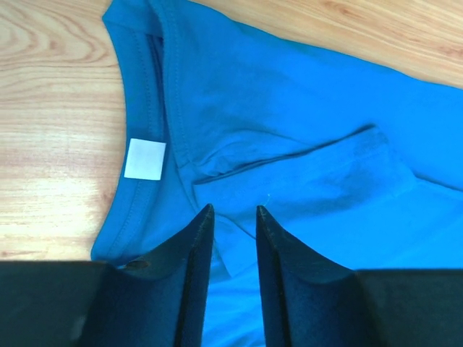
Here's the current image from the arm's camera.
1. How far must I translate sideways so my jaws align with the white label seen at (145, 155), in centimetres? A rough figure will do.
6 centimetres left.
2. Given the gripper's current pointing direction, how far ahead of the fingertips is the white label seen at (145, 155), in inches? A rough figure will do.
2 inches.
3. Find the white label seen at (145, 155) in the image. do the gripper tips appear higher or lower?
Lower.
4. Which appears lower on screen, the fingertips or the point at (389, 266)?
The point at (389, 266).
